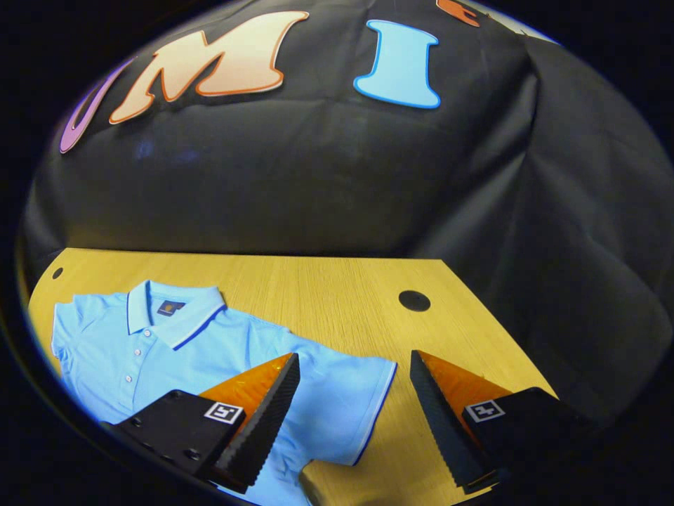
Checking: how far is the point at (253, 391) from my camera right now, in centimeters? 8.8 cm.
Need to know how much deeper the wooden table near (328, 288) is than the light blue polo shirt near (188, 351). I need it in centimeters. 15.3 cm.
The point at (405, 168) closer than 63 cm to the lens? Yes.
